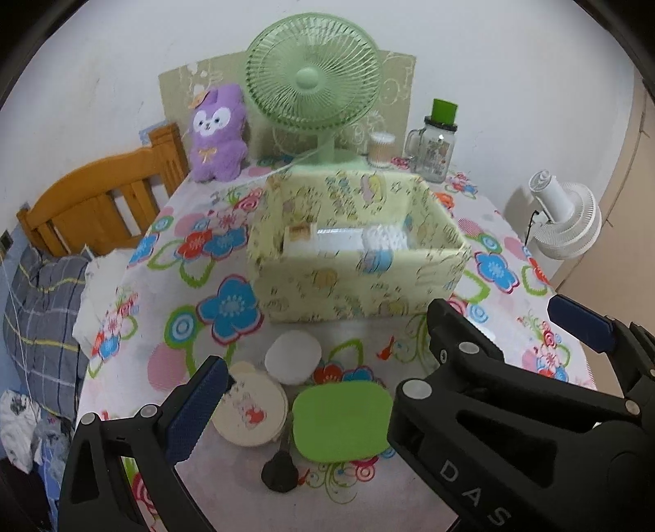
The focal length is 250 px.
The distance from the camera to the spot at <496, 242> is 36.8 centimetres.
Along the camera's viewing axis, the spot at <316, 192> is 30.2 centimetres out.
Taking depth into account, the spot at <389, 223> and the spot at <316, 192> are 11.0 centimetres apart.
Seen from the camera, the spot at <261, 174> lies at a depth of 49.3 centimetres.
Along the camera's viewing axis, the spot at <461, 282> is 30.5 centimetres out.
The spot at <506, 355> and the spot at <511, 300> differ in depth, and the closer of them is the spot at <506, 355>.
